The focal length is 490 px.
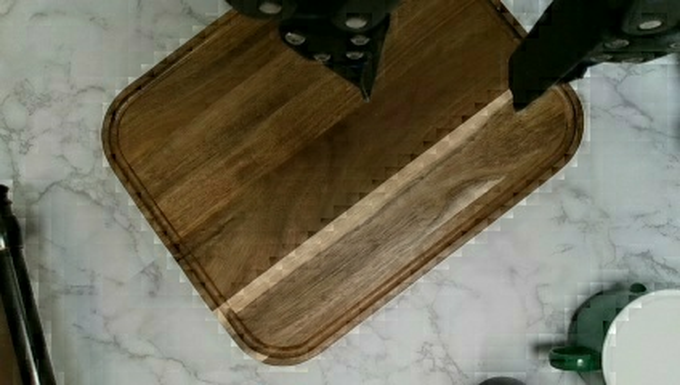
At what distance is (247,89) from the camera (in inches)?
18.73

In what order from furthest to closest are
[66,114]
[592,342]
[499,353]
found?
[66,114], [499,353], [592,342]

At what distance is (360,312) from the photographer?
0.46m

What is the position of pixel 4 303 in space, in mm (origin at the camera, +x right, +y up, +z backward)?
(-276, -94, -397)

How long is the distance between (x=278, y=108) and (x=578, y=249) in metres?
0.31

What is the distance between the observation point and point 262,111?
0.47 m

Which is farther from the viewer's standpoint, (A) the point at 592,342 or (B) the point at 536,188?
(B) the point at 536,188

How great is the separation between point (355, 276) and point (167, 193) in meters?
0.19

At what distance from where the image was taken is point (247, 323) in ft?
1.49

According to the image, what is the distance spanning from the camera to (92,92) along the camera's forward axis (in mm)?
492

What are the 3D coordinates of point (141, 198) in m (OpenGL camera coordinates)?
(-0.197, -0.010, -0.475)

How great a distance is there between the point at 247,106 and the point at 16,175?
242 mm

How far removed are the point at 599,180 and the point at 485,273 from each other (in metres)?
0.14

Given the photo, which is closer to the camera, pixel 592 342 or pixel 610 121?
pixel 592 342

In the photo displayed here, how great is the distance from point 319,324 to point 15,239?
10.49 inches

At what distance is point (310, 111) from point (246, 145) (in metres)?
0.07

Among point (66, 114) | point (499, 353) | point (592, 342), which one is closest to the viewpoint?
point (592, 342)

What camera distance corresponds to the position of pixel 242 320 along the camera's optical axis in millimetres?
454

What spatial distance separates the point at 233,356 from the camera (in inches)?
18.30

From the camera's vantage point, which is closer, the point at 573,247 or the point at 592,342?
the point at 592,342

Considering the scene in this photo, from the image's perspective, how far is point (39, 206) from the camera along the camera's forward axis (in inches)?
19.18

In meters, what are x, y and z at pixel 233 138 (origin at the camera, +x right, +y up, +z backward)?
(-0.109, 0.046, -0.472)

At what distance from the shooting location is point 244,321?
1.488ft
